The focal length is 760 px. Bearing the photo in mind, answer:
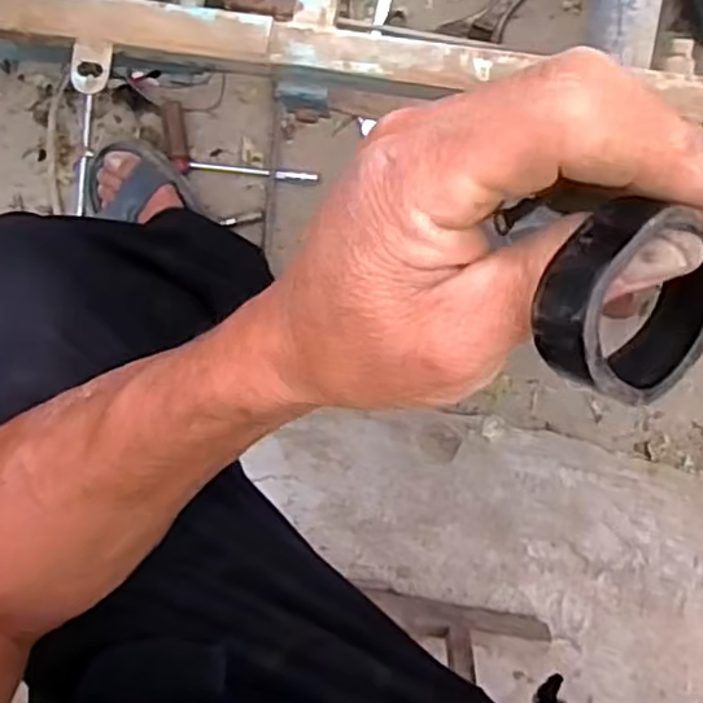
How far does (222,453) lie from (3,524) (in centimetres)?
10.0

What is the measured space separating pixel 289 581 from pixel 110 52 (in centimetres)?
39.2

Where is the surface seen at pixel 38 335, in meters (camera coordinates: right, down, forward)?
(-0.157, -0.008, 0.365)

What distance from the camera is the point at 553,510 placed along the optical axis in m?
0.881

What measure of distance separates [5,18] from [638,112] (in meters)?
0.517

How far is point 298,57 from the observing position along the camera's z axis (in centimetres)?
53.5

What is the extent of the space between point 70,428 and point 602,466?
2.399ft

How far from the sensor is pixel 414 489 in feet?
2.877

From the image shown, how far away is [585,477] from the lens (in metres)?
0.895

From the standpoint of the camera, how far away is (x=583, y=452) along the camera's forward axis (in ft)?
2.959

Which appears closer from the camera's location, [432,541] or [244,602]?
[244,602]

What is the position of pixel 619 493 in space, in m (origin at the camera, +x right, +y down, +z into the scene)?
(0.294, 0.157, 0.894)

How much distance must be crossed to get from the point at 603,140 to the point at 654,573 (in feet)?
2.626

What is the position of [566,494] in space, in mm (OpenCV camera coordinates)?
(235, 159, 888)

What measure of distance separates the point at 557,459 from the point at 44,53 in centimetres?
67.9

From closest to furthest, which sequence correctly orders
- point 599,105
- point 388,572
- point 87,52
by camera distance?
point 599,105, point 87,52, point 388,572

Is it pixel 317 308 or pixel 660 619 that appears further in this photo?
pixel 660 619

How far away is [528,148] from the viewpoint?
172 mm

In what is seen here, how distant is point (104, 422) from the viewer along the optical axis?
0.901ft

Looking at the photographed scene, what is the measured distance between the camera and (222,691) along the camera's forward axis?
40.0 cm

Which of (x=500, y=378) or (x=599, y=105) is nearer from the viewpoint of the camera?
(x=599, y=105)

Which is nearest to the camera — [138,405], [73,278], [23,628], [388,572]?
[138,405]

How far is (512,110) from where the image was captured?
172 millimetres
